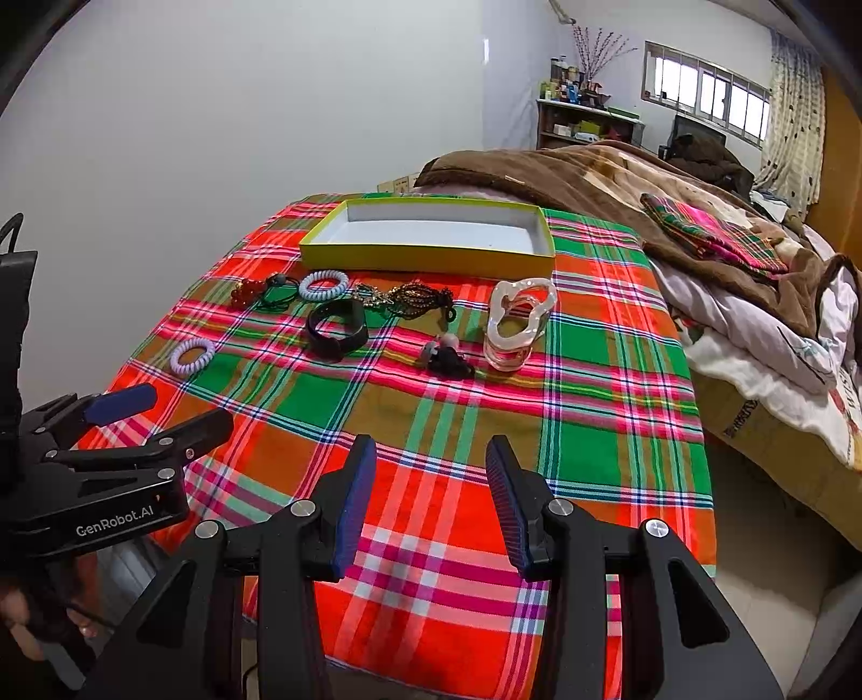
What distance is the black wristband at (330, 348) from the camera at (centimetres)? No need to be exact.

26 cm.

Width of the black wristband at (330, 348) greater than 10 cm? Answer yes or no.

No.

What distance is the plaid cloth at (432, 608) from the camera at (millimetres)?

135 mm.

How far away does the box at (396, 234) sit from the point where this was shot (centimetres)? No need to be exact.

41 cm.

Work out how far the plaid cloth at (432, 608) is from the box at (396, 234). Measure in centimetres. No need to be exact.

40 cm.

